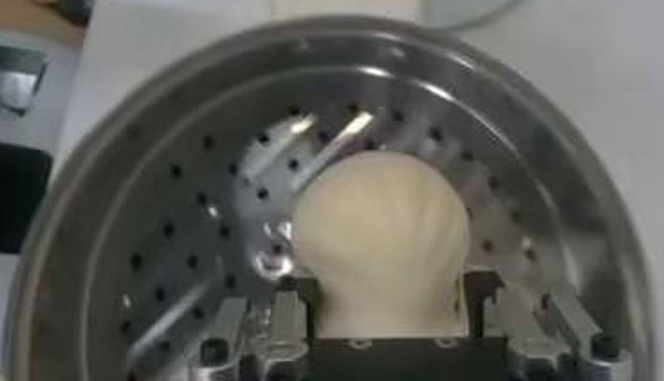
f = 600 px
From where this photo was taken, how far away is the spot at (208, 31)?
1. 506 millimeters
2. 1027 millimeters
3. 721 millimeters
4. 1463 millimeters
1
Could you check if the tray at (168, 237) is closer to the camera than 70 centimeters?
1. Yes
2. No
1
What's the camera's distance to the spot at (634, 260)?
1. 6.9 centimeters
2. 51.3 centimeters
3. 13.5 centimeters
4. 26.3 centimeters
4
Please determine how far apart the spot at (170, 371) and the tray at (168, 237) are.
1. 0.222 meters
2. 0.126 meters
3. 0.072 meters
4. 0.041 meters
3
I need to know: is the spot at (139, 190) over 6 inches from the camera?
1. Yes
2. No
1
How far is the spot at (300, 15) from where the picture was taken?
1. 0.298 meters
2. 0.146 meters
1
